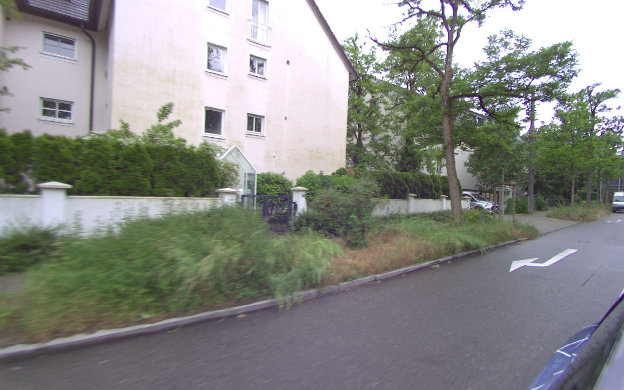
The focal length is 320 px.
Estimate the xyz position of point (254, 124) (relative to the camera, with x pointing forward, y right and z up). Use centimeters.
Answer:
(1526, -251, 304)

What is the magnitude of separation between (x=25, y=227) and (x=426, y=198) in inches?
646

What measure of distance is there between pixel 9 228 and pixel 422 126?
11908 millimetres

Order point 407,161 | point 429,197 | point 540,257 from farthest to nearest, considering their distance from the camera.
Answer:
1. point 407,161
2. point 429,197
3. point 540,257

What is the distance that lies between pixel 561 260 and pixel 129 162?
10474 millimetres

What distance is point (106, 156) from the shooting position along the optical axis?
7.39 metres

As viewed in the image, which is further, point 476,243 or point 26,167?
point 476,243

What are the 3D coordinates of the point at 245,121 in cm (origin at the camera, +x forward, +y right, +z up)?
(1764, -339, 366)

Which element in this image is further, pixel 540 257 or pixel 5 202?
pixel 540 257

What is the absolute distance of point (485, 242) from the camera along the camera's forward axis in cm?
852

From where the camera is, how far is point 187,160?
341 inches

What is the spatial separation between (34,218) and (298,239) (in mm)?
5168

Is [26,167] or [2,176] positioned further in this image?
[26,167]

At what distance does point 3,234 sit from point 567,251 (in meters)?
13.0

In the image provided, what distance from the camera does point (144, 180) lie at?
7.83 metres

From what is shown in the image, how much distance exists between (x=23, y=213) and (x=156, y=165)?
8.99ft

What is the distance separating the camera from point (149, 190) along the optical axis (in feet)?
27.2

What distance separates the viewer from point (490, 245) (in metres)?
9.03

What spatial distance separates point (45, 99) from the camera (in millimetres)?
13679

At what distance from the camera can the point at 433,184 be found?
17903 mm

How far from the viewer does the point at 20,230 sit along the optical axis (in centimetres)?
613

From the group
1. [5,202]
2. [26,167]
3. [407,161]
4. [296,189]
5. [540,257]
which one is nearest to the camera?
[5,202]

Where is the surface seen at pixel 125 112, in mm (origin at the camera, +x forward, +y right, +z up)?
(12042, -6806, 2822)
